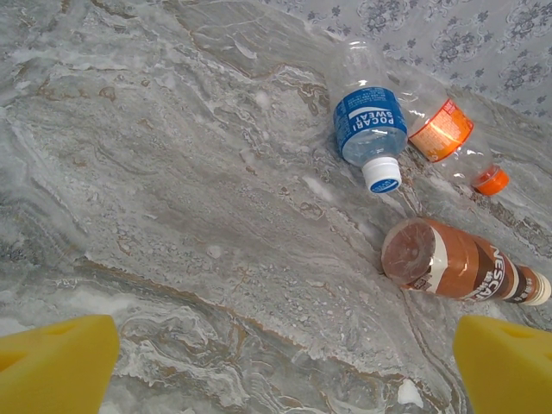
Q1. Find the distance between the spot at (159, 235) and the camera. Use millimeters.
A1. 245 mm

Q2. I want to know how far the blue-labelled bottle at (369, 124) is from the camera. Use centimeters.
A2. 29.2 cm

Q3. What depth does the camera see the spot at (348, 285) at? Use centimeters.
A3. 27.5 cm

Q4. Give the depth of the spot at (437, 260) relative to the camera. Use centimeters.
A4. 23.8 cm

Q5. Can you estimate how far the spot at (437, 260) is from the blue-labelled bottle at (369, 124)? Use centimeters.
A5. 12.6 cm

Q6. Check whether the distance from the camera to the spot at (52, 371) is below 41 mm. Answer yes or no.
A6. no

